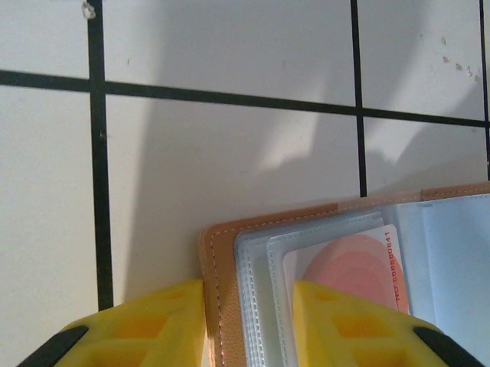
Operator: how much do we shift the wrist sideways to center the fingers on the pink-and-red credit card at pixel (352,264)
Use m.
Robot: Right by 0.037m
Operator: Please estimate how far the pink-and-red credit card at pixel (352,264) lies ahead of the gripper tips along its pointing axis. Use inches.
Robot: 0.5in
